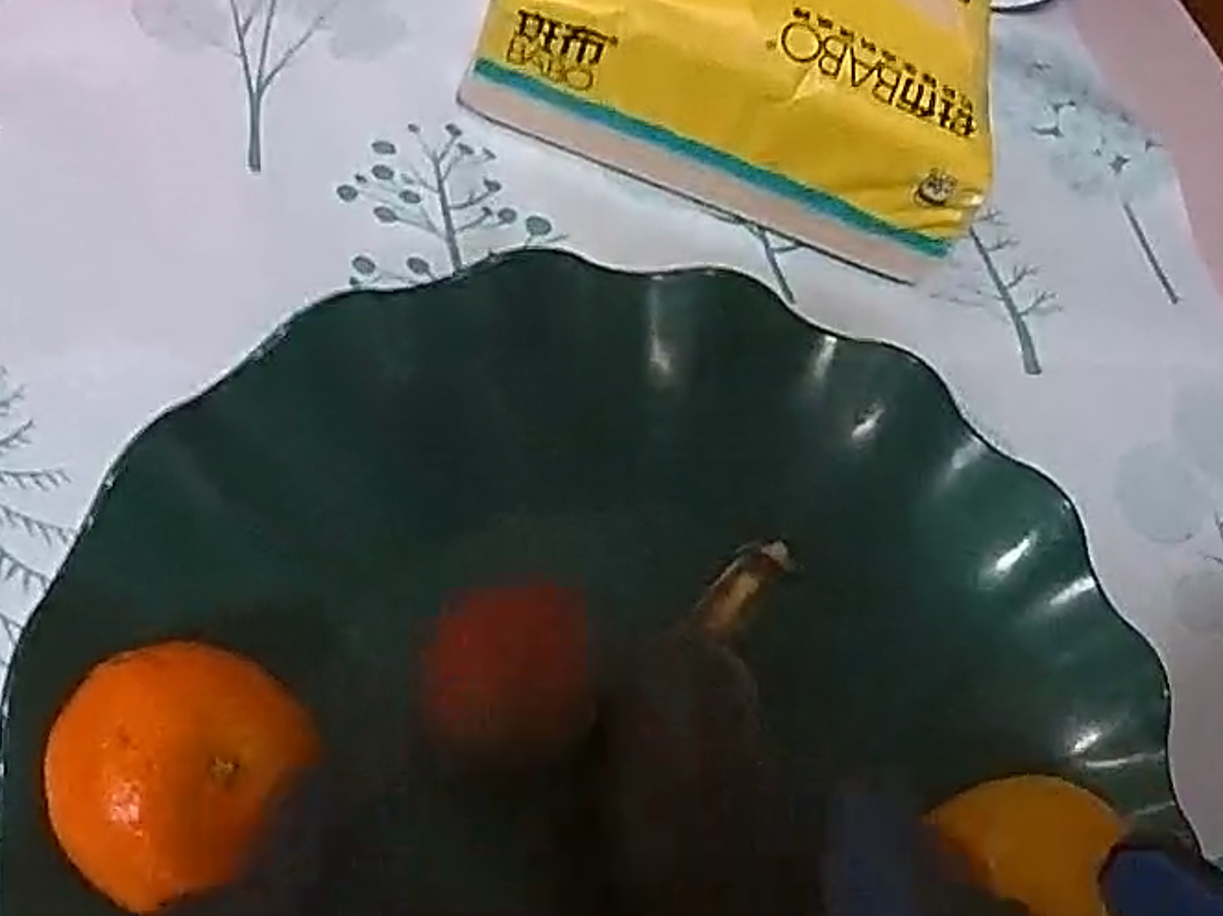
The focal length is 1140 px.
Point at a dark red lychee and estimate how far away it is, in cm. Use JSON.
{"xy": [508, 663], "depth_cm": 19.7}
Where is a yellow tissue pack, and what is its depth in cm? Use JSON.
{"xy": [745, 72], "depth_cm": 25.7}
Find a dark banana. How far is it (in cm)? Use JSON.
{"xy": [699, 737], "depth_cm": 19.4}
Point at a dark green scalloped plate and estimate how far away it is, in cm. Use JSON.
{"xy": [957, 442], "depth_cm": 25.3}
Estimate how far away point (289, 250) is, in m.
0.255
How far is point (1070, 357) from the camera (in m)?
0.313
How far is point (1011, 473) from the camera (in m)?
0.251
